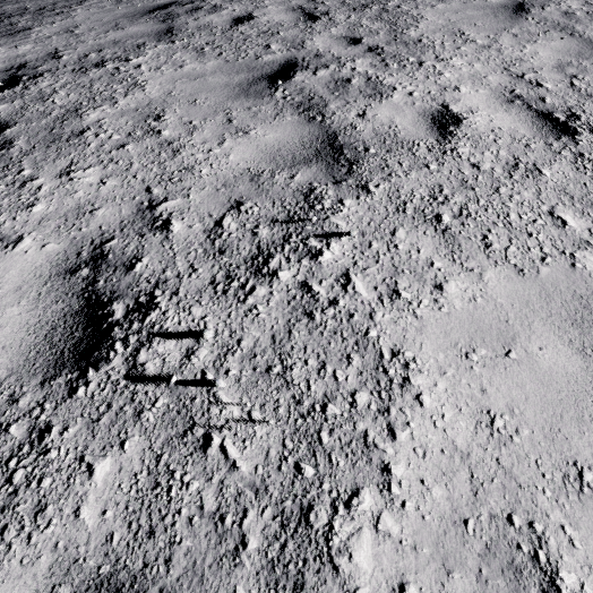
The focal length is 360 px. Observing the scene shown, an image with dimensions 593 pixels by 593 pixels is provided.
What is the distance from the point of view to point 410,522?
1.36 metres

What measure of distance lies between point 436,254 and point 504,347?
70 cm

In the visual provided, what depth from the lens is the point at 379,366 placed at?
5.80 ft

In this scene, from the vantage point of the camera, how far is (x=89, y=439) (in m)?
1.63

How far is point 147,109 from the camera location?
3599 millimetres

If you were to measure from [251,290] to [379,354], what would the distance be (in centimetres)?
81

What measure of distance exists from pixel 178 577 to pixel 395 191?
2.48 metres

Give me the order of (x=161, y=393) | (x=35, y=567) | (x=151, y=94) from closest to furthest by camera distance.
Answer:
(x=35, y=567) → (x=161, y=393) → (x=151, y=94)

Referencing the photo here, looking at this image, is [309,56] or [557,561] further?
[309,56]

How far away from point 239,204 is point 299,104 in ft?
5.25

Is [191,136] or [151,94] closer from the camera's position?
[191,136]

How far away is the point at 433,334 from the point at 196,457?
128 cm

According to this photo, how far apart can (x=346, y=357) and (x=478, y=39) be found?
5022 mm

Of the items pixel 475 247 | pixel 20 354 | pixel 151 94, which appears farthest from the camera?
pixel 151 94

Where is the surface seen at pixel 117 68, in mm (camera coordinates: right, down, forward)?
(-2106, -2696, 4397)

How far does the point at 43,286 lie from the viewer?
7.23ft

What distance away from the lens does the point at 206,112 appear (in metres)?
3.51

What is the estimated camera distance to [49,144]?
10.6ft

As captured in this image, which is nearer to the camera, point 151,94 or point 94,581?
point 94,581

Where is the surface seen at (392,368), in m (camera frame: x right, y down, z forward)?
(0.47, 0.35, 1.76)

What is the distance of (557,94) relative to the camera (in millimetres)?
3602

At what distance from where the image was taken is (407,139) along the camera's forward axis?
3.07 m

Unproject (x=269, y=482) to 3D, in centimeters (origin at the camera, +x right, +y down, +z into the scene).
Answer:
(-10, 75, 148)
